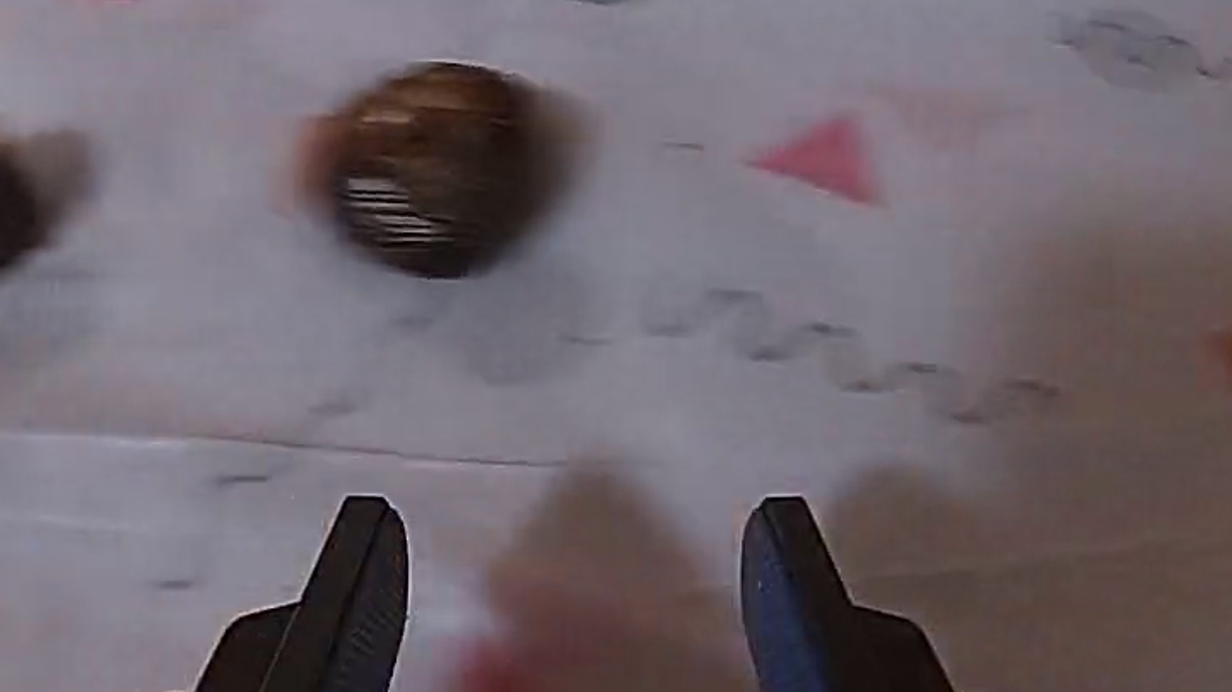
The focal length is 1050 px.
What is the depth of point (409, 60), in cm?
24.3
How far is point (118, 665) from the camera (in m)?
0.143
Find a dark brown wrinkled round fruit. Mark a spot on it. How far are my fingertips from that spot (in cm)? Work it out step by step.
Where the fingertips would meet: pixel (581, 533), depth ~ 12.9 cm
Dark brown wrinkled round fruit: pixel (438, 156), depth ~ 18.6 cm
Forward = object depth - fingertip depth = 18.6 - 12.9 = 5.7 cm
Right of the fingertips ~ -2.5 cm
Down from the fingertips ~ -5.2 cm
Distance = sqrt(forward**2 + right**2 + down**2) = sqrt(5.7**2 + (-2.5)**2 + (-5.2)**2) = 8.1 cm
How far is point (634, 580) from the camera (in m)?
0.146
